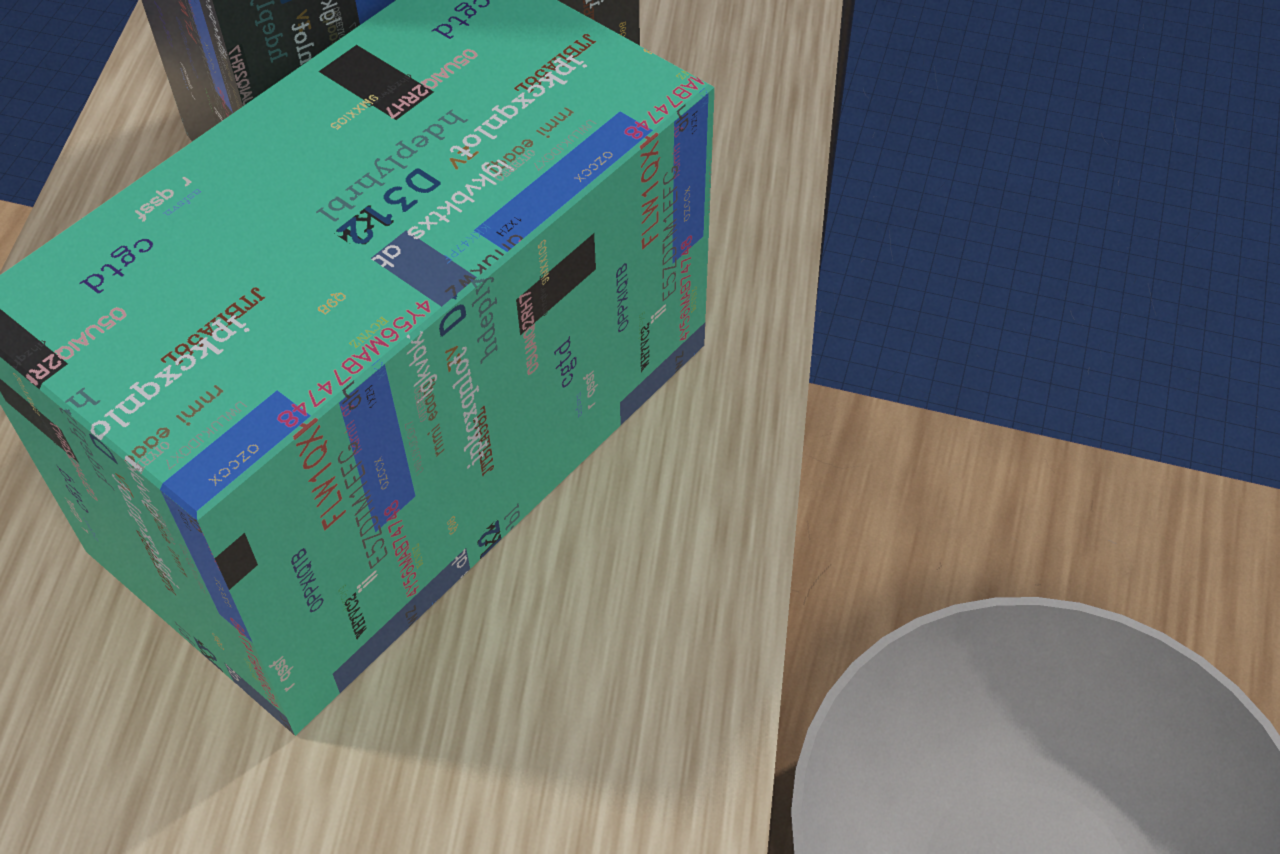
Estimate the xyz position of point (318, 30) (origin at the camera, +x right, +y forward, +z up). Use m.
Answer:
(-0.064, 0.304, 0.079)

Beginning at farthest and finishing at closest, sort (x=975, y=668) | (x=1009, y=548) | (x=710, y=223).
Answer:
(x=1009, y=548) → (x=975, y=668) → (x=710, y=223)

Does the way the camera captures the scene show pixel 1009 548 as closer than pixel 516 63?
No

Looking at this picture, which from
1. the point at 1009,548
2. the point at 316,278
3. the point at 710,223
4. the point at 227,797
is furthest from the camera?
the point at 1009,548

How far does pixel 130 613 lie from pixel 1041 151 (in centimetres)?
170.0

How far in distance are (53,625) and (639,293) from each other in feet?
0.432

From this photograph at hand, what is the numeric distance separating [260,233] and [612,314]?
7.0cm

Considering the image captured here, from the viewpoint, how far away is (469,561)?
30.1 centimetres

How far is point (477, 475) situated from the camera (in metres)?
0.284

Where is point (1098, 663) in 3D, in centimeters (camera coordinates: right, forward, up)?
(15.4, 50.9, -7.9)

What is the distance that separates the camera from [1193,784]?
1.630 feet

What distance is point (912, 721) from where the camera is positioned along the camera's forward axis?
0.511m

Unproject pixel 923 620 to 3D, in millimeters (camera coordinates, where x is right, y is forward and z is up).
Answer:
(93, 501, -64)

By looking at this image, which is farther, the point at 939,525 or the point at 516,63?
the point at 939,525

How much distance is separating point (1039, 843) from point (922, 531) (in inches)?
4.97

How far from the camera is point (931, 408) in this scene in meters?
1.622

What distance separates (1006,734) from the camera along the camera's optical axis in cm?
51.9

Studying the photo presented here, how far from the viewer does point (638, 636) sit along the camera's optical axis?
0.967 ft

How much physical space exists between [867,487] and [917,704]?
0.345 feet

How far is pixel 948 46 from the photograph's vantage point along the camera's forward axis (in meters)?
1.964

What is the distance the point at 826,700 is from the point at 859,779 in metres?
0.033

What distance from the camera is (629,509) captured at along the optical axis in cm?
31.2
